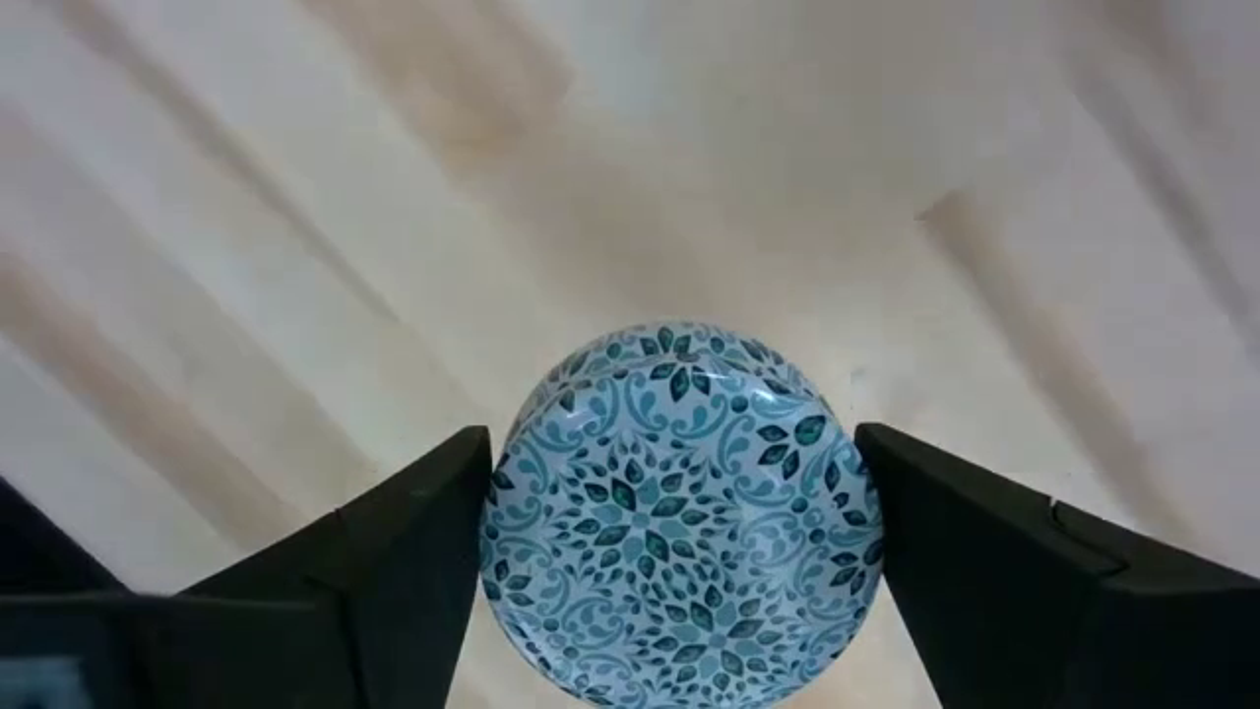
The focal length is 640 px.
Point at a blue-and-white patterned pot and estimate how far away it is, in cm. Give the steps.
Position in the image: (684, 528)
Opposite edges: (483, 515), (879, 515)
Span in the image = 879 - 483 = 396 px
Physical span ≈ 5.6 cm
Depth = focal length * physical span / span in the image = 640 * 5.6 / 396 = 9.1 cm
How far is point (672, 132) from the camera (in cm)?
15.8
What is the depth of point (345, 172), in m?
0.18
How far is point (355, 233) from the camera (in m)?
0.18
